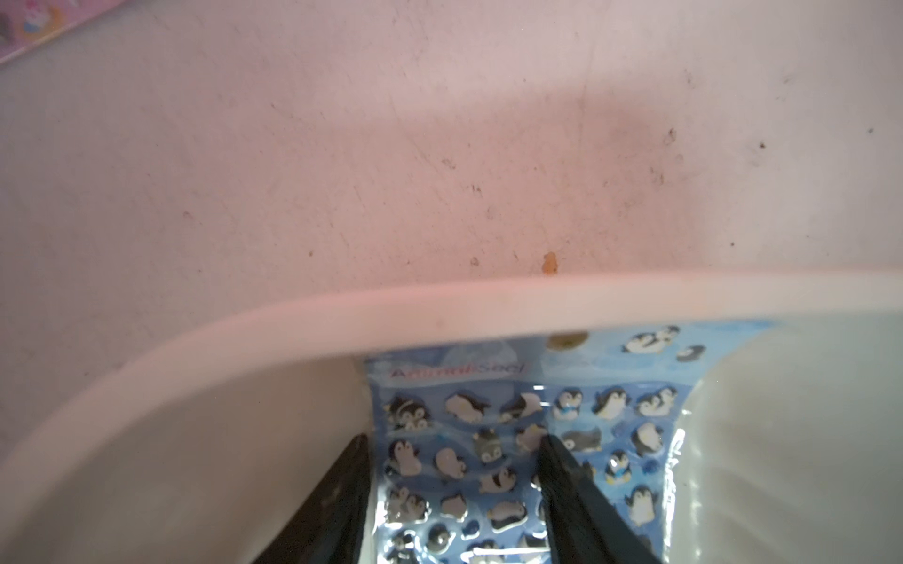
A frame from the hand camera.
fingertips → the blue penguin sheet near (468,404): 2 cm
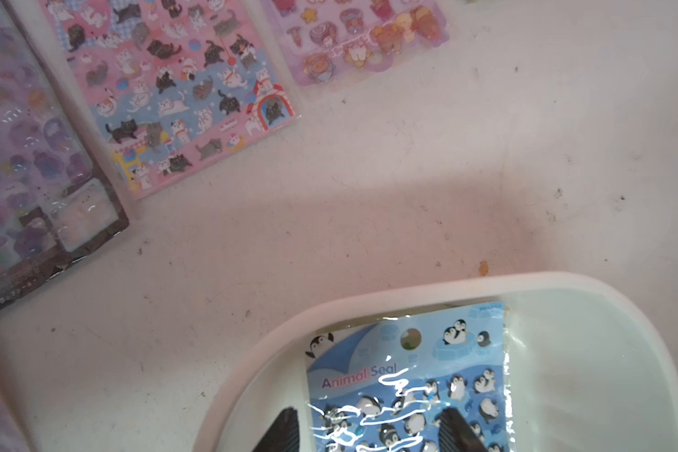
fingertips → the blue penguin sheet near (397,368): 4 cm
